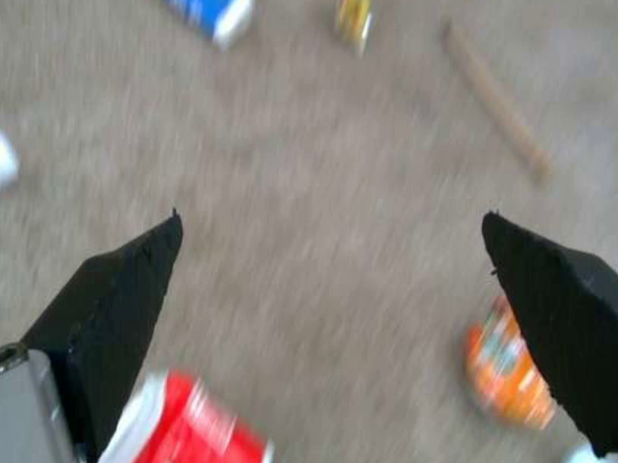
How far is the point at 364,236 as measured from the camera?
40.1cm

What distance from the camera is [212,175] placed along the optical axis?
0.386 metres

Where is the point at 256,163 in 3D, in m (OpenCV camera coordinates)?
(-0.059, -0.056, 0.407)

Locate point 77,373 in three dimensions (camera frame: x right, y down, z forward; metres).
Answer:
(-0.044, 0.020, 0.070)

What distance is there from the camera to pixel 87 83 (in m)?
0.396

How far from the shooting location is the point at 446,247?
42.2 centimetres

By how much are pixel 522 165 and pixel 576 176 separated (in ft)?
0.319

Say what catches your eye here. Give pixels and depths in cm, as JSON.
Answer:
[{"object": "orange wrapper", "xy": [509, 370], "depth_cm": 32.9}]

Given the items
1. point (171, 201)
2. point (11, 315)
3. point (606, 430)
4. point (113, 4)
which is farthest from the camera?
point (113, 4)

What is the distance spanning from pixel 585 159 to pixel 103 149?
671 millimetres

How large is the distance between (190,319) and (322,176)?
0.190 m

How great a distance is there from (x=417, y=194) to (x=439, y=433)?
209mm

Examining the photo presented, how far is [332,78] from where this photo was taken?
1.656ft

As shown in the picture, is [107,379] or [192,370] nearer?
[107,379]

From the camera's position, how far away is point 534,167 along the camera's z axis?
0.521 meters

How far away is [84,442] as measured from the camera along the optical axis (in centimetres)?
7.4

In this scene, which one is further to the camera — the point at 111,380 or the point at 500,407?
the point at 500,407

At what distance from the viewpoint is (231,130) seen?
0.420m
